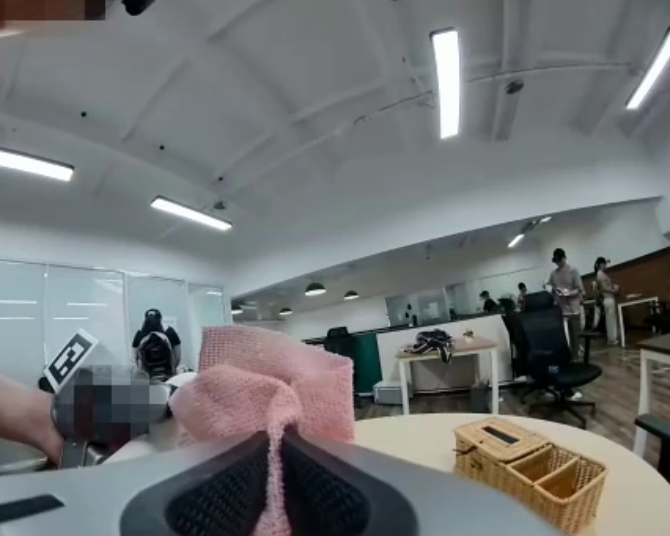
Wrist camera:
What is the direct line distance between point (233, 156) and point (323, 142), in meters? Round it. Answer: Approximately 1.30 meters
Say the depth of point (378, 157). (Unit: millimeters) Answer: Approximately 3952 millimeters
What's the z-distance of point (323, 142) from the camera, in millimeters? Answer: Approximately 3385 millimeters
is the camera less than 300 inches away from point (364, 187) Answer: Yes
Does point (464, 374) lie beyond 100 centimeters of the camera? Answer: Yes
